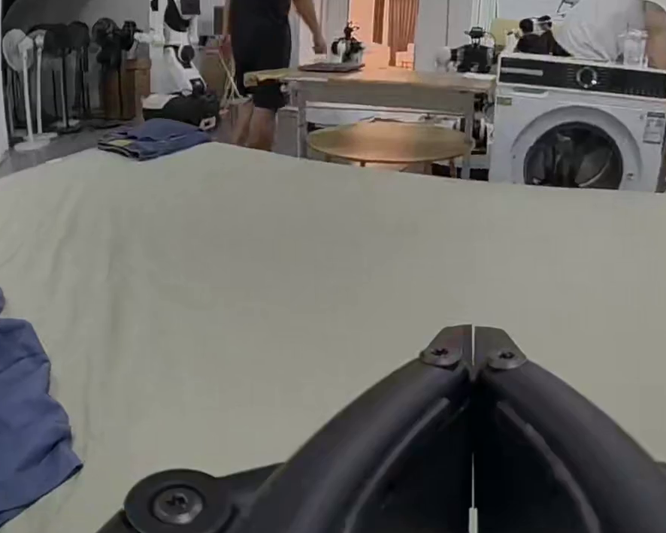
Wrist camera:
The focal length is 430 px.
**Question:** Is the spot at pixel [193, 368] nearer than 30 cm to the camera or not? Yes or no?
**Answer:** No

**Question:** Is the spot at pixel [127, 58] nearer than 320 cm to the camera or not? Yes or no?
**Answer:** No

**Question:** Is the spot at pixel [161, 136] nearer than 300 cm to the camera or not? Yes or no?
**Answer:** Yes

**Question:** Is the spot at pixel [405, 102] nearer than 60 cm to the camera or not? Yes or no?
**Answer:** No

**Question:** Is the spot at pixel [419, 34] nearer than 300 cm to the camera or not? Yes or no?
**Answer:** No

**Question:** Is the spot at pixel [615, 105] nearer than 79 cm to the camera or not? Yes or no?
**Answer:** No

